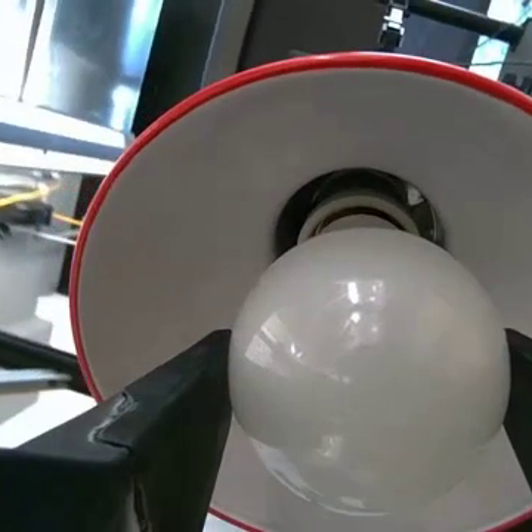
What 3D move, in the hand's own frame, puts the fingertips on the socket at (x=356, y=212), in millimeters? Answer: 1 to the left, 25 up, 28 forward
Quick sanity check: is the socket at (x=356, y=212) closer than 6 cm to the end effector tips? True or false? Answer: true
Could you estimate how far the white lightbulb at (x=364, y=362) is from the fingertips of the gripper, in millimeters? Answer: 24
